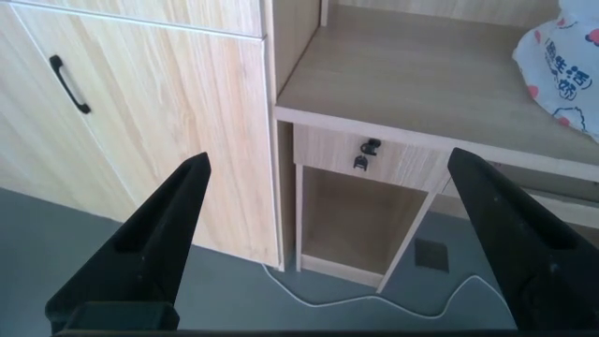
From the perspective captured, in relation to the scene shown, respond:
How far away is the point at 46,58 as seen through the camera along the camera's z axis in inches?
23.94

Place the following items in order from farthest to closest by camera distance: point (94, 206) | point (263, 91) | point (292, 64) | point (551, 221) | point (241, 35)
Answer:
point (94, 206) > point (292, 64) > point (263, 91) > point (241, 35) > point (551, 221)

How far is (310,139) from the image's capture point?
554 millimetres

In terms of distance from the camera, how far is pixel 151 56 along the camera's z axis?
515 mm

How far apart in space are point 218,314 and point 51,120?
2.362 ft

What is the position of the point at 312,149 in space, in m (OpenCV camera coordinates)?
(0.022, -0.052, 0.575)

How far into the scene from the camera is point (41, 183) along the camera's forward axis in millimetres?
1142

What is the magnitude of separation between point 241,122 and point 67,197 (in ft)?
3.319

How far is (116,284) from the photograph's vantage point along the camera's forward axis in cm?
7.3

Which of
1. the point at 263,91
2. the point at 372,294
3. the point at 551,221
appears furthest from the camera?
the point at 372,294

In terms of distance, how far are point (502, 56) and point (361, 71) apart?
29.9 cm

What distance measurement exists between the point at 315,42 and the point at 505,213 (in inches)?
24.66

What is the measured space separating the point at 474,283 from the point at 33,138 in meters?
1.439

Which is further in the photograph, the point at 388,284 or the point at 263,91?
the point at 388,284

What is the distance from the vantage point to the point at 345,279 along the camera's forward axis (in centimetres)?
102.3

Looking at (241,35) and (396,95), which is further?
(396,95)

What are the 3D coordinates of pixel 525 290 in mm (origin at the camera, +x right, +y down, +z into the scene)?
(61, 30, 83)

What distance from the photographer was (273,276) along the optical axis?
3.429 ft

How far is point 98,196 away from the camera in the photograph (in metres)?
1.064

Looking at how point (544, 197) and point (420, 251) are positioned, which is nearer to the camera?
point (544, 197)

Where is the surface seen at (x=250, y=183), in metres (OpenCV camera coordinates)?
(-0.115, 0.016, 0.706)

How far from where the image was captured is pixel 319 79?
22.03 inches

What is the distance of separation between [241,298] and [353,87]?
771mm
